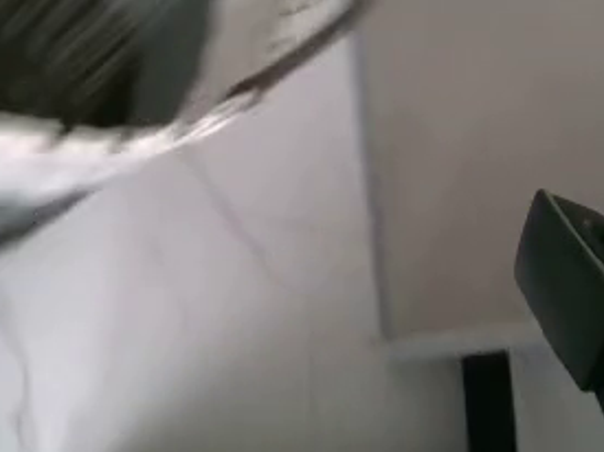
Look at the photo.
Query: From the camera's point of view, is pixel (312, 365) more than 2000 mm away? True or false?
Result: false
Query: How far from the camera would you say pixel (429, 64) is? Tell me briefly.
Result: Roughly 1231 mm from the viewpoint.
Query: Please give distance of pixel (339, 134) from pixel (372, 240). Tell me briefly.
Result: About 188 mm apart.
